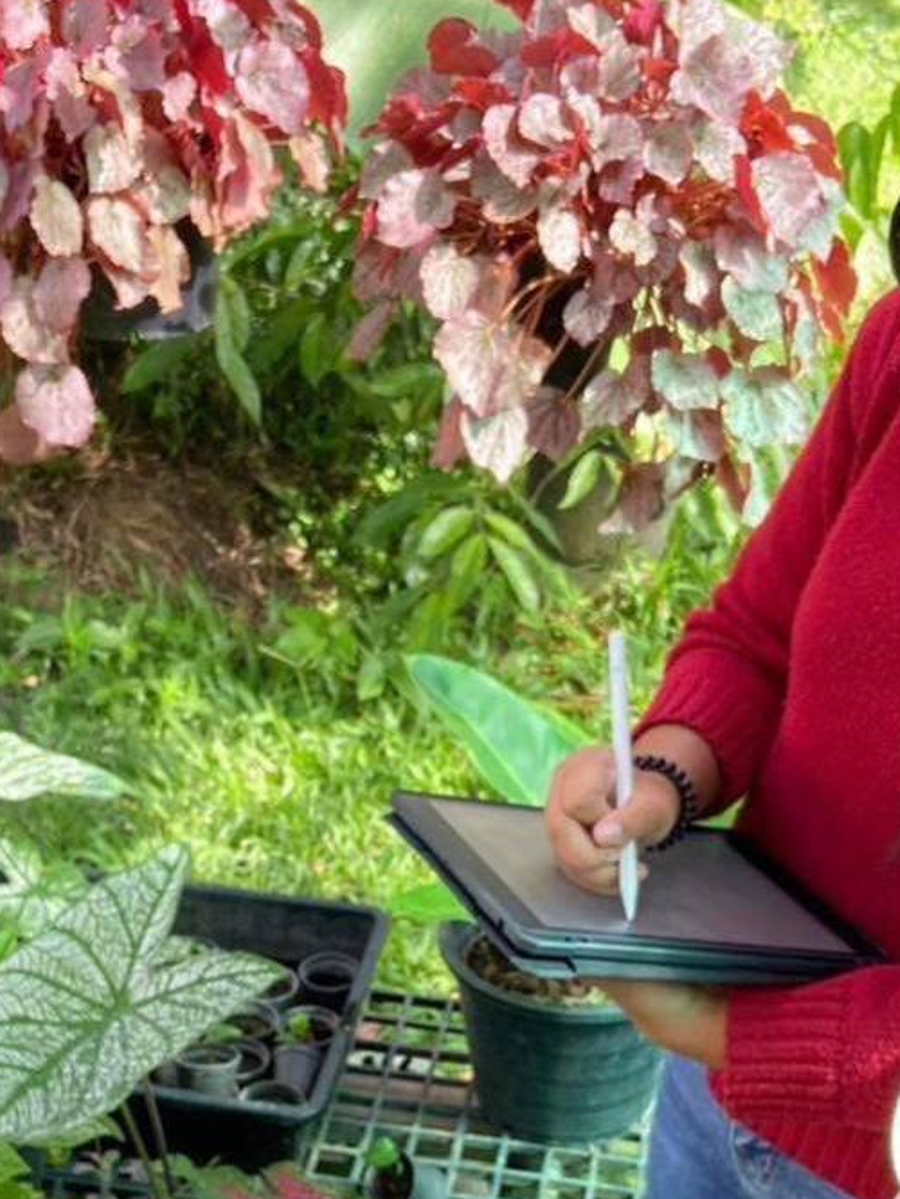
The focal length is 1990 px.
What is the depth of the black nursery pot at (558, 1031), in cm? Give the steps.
Edges: (438, 942), (660, 1063)
Actual span ≈ 26.4 cm
Apparent span = √((660 − 438)² + (1063 − 942)²) = 253 px
Distance = focal length × actual span ÷ apparent span = 1990 × 26.4 ÷ 253 = 207.7 cm
